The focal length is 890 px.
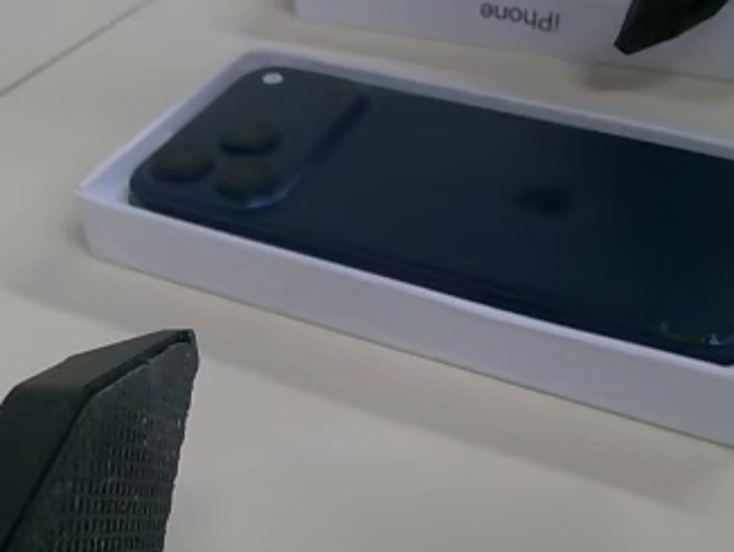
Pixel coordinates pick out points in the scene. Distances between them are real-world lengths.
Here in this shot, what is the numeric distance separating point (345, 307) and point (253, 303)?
0.097ft

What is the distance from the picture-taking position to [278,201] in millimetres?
224

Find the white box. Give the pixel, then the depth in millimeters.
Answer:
(440,327), 203 millimeters

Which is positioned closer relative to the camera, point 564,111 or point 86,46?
point 564,111

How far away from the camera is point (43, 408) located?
0.244 feet

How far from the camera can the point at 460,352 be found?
207 millimetres

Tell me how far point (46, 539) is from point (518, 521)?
132 millimetres

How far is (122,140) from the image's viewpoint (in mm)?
297

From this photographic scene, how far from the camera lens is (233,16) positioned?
14.36 inches

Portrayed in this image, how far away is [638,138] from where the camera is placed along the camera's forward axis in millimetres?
244

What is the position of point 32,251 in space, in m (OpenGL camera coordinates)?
(-0.093, 0.007, -0.254)

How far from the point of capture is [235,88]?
0.872 ft

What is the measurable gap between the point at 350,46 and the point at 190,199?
142 mm

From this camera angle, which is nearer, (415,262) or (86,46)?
(415,262)

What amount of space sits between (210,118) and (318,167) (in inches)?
1.52

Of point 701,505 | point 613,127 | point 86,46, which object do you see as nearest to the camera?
point 701,505

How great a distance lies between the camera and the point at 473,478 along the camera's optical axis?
0.624ft

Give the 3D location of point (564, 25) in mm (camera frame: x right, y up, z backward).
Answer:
(73, 92, -325)
